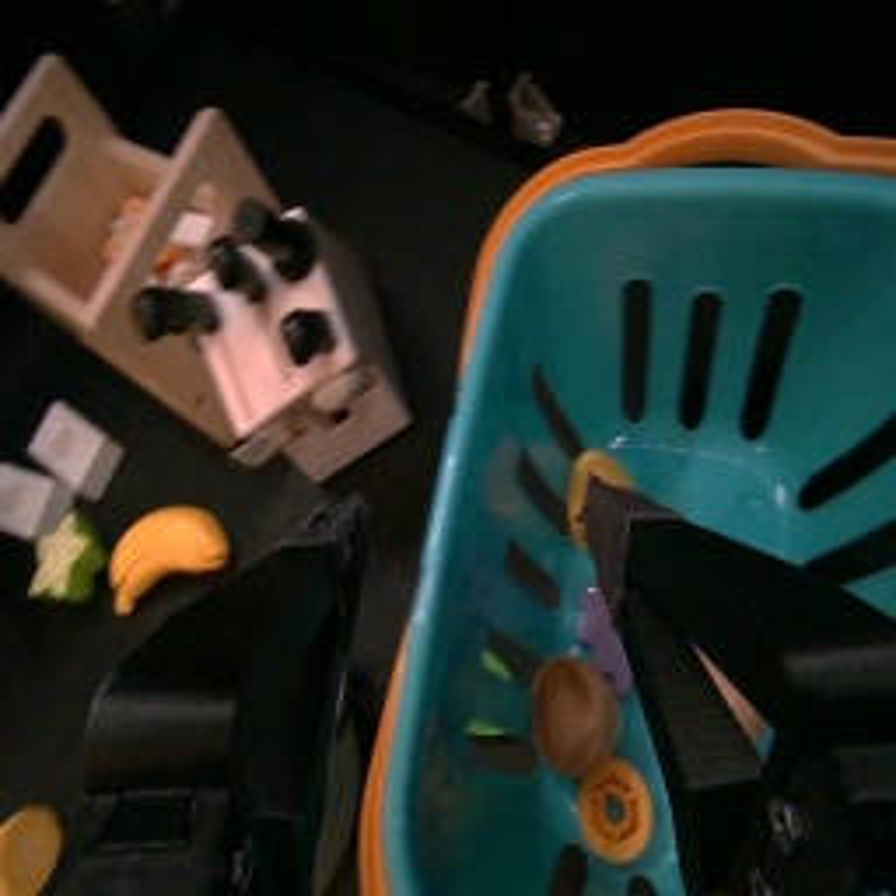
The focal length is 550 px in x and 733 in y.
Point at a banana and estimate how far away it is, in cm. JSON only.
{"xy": [162, 544], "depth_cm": 36.1}
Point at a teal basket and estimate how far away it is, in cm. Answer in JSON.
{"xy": [726, 334], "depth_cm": 25.8}
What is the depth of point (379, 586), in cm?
33.5
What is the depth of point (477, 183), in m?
0.411
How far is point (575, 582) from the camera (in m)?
0.299
